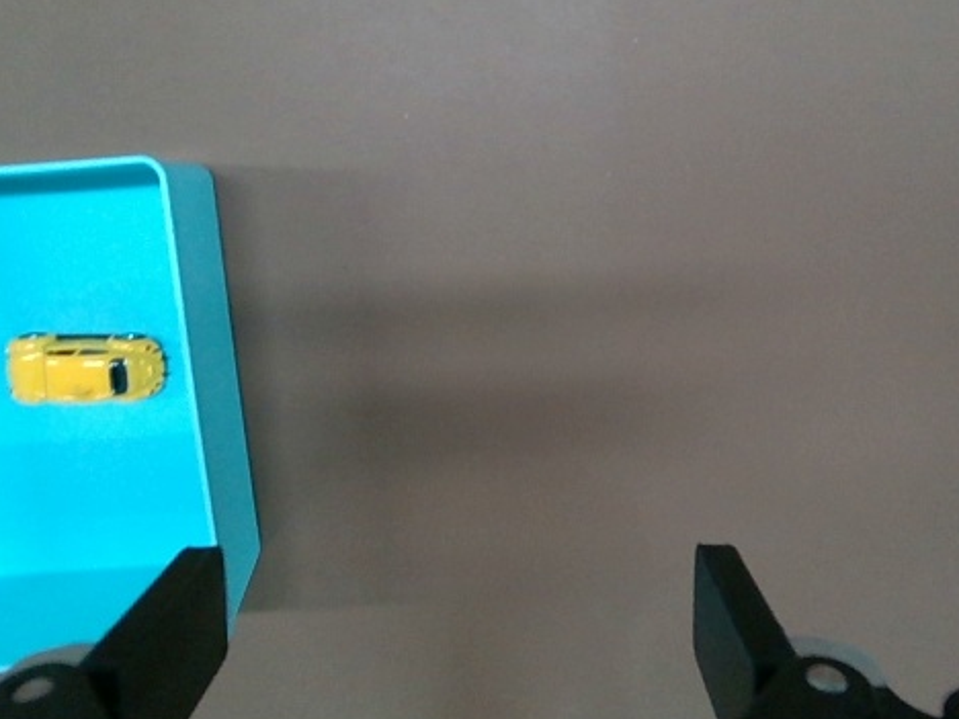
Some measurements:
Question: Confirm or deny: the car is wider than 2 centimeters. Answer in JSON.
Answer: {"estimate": true}

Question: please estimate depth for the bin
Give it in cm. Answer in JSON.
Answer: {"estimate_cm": 49.2}

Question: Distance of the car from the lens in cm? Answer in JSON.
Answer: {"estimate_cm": 54.6}

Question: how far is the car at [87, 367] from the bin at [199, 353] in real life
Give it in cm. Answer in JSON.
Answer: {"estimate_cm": 11.5}

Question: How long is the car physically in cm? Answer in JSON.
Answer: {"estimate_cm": 10.3}

